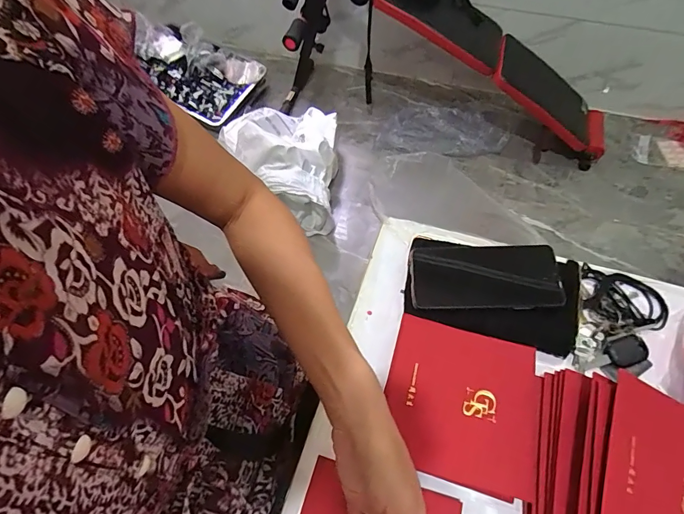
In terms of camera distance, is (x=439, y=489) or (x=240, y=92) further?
(x=240, y=92)

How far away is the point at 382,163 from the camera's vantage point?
2.198 ft

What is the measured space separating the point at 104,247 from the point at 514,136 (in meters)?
1.671

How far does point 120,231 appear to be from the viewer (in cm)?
24.1

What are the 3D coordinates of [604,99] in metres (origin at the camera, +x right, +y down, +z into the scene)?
(1.083, -0.652, 1.589)

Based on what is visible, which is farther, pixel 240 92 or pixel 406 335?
pixel 240 92

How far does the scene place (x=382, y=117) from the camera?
1764mm

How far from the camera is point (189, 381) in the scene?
1.005 ft

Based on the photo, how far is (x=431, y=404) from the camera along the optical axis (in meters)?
0.390

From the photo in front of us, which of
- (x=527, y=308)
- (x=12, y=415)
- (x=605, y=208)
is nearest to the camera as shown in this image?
(x=12, y=415)

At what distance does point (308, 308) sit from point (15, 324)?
0.191 metres

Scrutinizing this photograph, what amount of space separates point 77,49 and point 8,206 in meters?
0.095

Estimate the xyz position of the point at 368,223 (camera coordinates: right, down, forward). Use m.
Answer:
(0.104, -0.125, 1.515)

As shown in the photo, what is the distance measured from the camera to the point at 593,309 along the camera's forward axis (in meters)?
0.446

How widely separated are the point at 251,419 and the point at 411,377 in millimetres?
183

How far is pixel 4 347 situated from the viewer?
18.3 cm

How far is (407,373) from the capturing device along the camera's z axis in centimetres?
40.4

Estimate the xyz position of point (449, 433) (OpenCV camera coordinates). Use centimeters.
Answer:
(10.2, 16.5, 37.8)

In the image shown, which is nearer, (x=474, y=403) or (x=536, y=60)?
(x=474, y=403)

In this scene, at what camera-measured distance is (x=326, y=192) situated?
1.421 m

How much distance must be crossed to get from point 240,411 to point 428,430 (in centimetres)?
19.7

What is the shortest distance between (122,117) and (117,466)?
0.206 metres

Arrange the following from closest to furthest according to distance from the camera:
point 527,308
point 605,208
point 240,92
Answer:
point 527,308, point 605,208, point 240,92
